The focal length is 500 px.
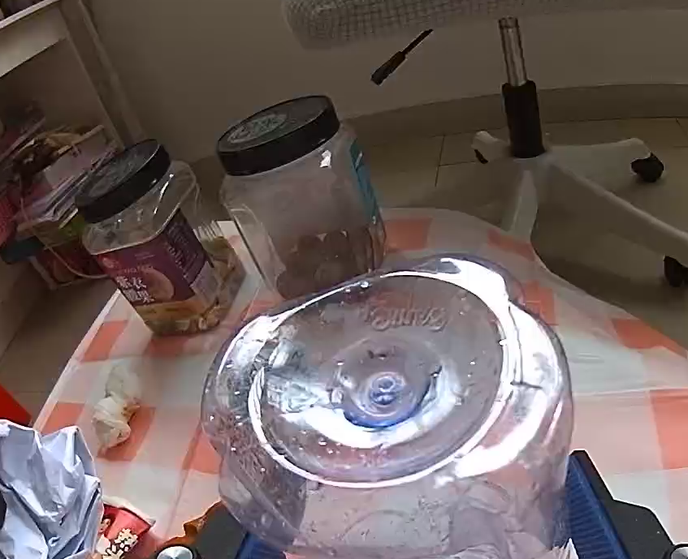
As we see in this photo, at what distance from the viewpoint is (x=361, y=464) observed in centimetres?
7.5

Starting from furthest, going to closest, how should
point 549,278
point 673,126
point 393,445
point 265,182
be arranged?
point 673,126 > point 549,278 > point 265,182 > point 393,445

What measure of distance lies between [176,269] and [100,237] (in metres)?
0.076

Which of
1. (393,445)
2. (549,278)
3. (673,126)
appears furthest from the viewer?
(673,126)

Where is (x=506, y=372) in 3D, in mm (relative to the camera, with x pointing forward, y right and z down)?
(80, 27, 16)

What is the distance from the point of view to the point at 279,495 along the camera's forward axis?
0.251 feet

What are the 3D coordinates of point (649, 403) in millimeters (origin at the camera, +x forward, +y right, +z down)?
(256, 184, 73)

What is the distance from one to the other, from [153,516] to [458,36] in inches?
44.24

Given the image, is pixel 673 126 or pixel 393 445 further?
pixel 673 126

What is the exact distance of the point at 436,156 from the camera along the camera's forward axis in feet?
3.785

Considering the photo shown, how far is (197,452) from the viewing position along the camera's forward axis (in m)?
0.354

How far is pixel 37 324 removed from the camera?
50.39 inches

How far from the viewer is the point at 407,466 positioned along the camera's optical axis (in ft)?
0.238

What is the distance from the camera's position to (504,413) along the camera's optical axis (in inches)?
2.95

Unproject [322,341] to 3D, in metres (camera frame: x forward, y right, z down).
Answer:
(0.098, -0.004, 0.012)

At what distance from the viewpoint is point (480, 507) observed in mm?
70

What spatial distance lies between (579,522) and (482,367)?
4.5 cm

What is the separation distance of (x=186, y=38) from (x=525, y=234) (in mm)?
1017

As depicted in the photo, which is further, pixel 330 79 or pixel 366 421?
pixel 330 79

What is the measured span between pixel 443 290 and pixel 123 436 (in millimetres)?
381

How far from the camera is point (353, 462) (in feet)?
0.248

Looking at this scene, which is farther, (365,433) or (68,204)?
(68,204)

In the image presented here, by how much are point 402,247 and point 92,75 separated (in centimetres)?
118.6
